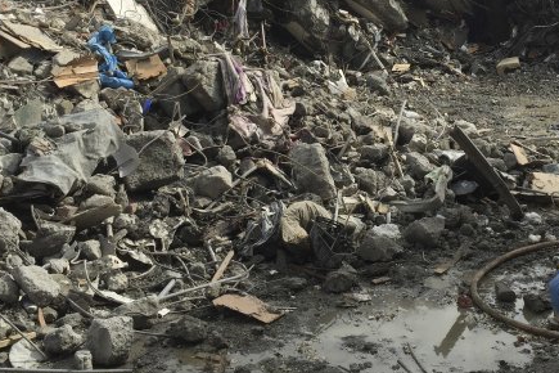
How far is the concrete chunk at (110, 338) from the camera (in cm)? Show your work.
Edges: (110, 316), (110, 367)
True span: about 26.9 cm
Span in the image = 367 - 316 = 51 px
Focal length: about 830 px
Distance from the camera = focal length * true span / span in the image = 830 * 26.9 / 51 = 437.8 cm
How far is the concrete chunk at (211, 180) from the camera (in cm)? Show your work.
Edges: (189, 182), (232, 182)
True span: about 33.6 cm
Span in the image = 232 - 189 = 43 px
Distance from the camera = focal length * true span / span in the image = 830 * 33.6 / 43 = 648.6 cm
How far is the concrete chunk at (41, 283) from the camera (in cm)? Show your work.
Edges: (21, 264), (54, 304)
True span: about 30.4 cm
Span in the image = sqrt((54 - 21)^2 + (304 - 264)^2) = 52 px
Distance from the camera = focal length * true span / span in the image = 830 * 30.4 / 52 = 485.2 cm
